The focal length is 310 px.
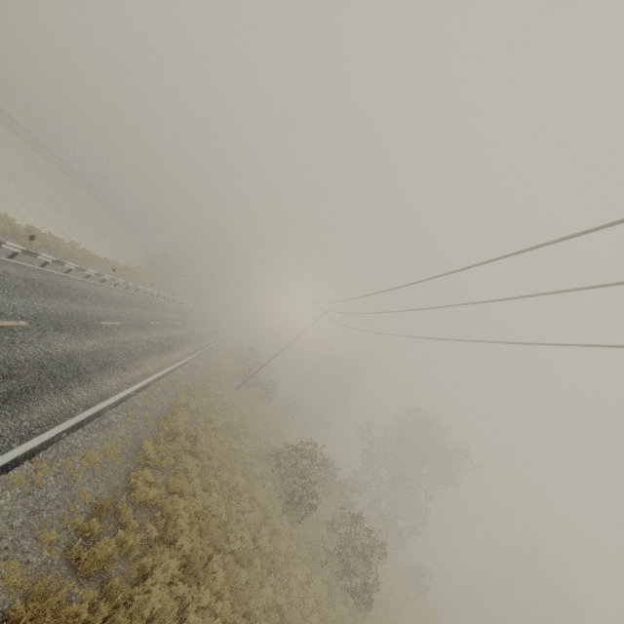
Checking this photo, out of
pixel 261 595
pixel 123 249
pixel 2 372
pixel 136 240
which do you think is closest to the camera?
pixel 2 372

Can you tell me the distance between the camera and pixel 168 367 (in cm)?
1905

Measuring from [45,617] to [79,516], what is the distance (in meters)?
2.16

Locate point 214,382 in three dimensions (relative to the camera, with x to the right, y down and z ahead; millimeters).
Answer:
(-7618, 5551, 24500)

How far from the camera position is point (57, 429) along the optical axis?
814cm

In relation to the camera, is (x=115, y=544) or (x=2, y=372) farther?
(x=2, y=372)

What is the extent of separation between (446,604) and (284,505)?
31.9 metres

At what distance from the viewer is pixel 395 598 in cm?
2141

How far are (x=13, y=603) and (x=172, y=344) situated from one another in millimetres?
19362

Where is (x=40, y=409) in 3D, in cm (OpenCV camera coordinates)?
(-708, 253, 813)

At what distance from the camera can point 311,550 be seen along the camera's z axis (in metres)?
15.8

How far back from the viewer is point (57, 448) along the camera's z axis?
7.87m

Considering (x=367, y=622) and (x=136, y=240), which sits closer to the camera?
(x=367, y=622)

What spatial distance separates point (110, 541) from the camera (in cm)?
692

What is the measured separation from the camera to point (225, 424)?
64.1 ft

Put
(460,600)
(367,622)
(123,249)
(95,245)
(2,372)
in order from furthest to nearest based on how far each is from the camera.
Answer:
(460,600) → (123,249) → (95,245) → (367,622) → (2,372)

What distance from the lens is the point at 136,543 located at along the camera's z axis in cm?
770

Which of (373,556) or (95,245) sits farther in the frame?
(95,245)
